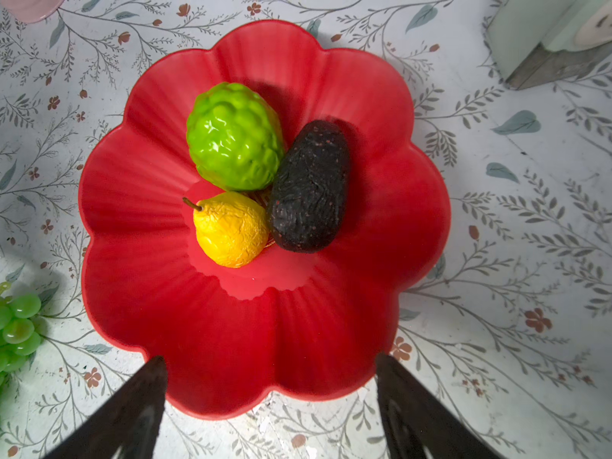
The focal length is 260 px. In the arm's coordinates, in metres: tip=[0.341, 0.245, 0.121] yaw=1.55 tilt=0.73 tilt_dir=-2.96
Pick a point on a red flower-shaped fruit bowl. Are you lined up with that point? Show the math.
Red flower-shaped fruit bowl: pixel (287, 324)
Where the gripper would land if lowered straight down: (293, 335)
Gap right in the image ≈ -0.004 m
Gap up in the image ≈ 0.006 m
Image right, in the arm's axes = (cos(yaw), sin(yaw)) = (cos(1.55), sin(1.55)) = (0.021, 1.000)
Image up, in the arm's axes = (-sin(yaw), cos(yaw)) = (-1.000, 0.021)
Move = gap right × image right + gap up × image up = -0.004 × (0.021, 1.000) + 0.006 × (-1.000, 0.021) = (-0.006, -0.004) m
Goal = tip + move = (0.341, 0.245) + (-0.006, -0.004) = (0.335, 0.241) m
Distance to move = √((-0.006)² + (-0.004)²) = 0.007 m
Lined up (within 0.02 m)? 0.007 < 0.02, so yes
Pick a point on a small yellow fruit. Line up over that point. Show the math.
Small yellow fruit: pixel (229, 217)
Where the gripper would land if lowered straight down: (293, 335)
Gap right in the image ≈ -0.036 m
Gap up in the image ≈ 0.070 m
Image right, in the arm's axes = (cos(yaw), sin(yaw)) = (cos(1.55), sin(1.55)) = (0.021, 1.000)
Image up, in the arm's axes = (-sin(yaw), cos(yaw)) = (-1.000, 0.021)
Move = gap right × image right + gap up × image up = -0.036 × (0.021, 1.000) + 0.070 × (-1.000, 0.021) = (-0.071, -0.035) m
Goal = tip + move = (0.341, 0.245) + (-0.071, -0.035) = (0.270, 0.210) m
Distance to move = √((-0.071)² + (-0.035)²) = 0.079 m
Lined up before the move (within 0.02 m)? 0.079 ≥ 0.02, so no
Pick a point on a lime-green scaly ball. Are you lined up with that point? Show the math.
Lime-green scaly ball: pixel (234, 128)
Where the gripper would land if lowered straight down: (293, 335)
Gap right in the image ≈ -0.028 m
Gap up in the image ≈ 0.118 m
Image right, in the arm's axes = (cos(yaw), sin(yaw)) = (cos(1.55), sin(1.55)) = (0.021, 1.000)
Image up, in the arm's axes = (-sin(yaw), cos(yaw)) = (-1.000, 0.021)
Move = gap right × image right + gap up × image up = -0.028 × (0.021, 1.000) + 0.118 × (-1.000, 0.021) = (-0.119, -0.026) m
Goal = tip + move = (0.341, 0.245) + (-0.119, -0.026) = (0.222, 0.219) m
Distance to move = √((-0.119)² + (-0.026)²) = 0.122 m
Lined up (within 0.02 m)? 0.122 ≥ 0.02, so no
